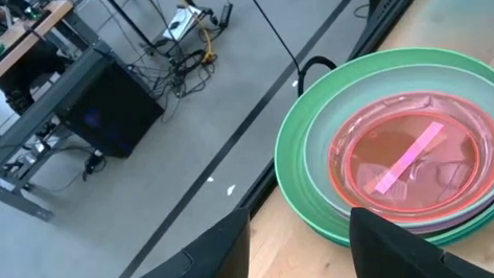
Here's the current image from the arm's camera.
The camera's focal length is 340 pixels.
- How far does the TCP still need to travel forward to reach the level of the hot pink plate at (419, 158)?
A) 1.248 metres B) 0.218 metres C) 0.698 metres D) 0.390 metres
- B
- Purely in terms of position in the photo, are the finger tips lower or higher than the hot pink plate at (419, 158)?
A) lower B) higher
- A
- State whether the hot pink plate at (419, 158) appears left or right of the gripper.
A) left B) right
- B
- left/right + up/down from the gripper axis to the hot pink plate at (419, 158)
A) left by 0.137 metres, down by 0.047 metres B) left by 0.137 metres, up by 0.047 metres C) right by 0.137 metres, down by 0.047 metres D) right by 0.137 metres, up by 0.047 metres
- C
